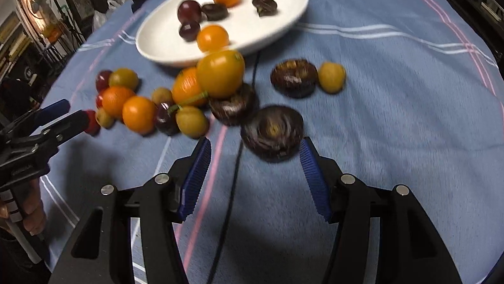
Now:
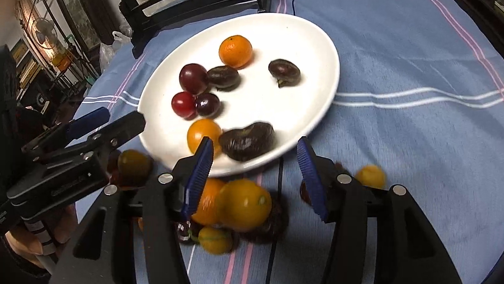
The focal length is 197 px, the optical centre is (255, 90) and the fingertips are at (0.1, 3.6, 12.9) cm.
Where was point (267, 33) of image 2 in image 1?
out of view
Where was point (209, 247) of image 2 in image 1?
[184, 124]
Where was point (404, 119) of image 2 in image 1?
[365, 45]
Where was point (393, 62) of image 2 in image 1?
[361, 12]
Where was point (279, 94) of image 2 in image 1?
[259, 21]
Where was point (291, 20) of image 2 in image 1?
out of view
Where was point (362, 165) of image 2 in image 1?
[323, 63]
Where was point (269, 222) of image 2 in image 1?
[241, 95]
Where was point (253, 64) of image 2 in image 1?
[240, 6]
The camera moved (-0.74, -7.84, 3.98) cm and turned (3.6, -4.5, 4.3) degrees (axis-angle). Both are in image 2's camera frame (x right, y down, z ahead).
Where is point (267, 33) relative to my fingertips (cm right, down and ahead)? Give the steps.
In image 1: out of view, so can't triangulate
Estimated depth ~ 28.4 cm
Right of the camera ~ 1.7 cm
Down from the camera ~ -8.5 cm
From the fingertips = (right, down, depth) - fingertips = (1.7, -8.5, 28.4) - (0.1, 3.6, 12.9) = (1.6, -12.1, 15.5) cm
Is that point where the fingertips would close? no
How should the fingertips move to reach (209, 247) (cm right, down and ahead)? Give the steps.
In image 1: (184, 124)
Lens distortion: too large to triangulate
Estimated depth ~ 11.1 cm
Right of the camera ~ -3.5 cm
Down from the camera ~ 11.9 cm
From the fingertips = (right, down, depth) - fingertips = (-3.5, 11.9, 11.1) - (0.1, 3.6, 12.9) = (-3.6, 8.3, -1.8) cm
Is that point where the fingertips would close? no
